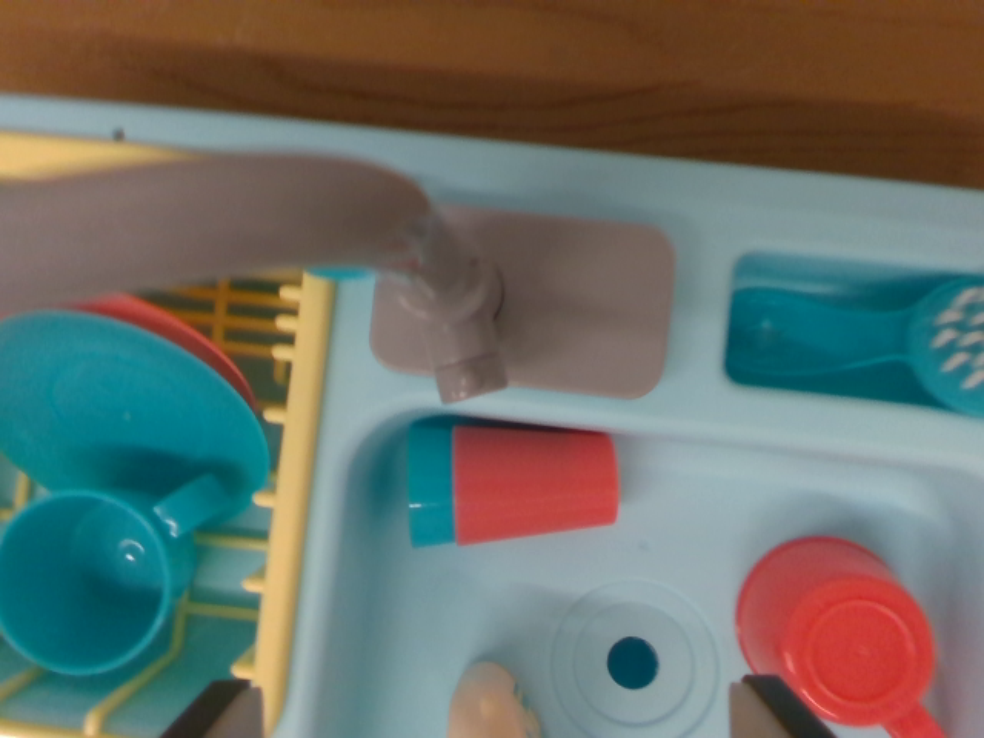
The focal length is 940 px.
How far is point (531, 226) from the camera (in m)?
0.26
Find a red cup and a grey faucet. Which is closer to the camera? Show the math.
Red cup: at (824, 618), depth: about 28.9 cm
Grey faucet: at (83, 237), depth: about 11.6 cm
Compare the depths: 11.6 < 28.9
Closer: grey faucet
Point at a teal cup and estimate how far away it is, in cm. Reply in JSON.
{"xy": [97, 565], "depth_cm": 33.7}
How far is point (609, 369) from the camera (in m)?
0.26
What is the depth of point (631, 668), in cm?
33.6
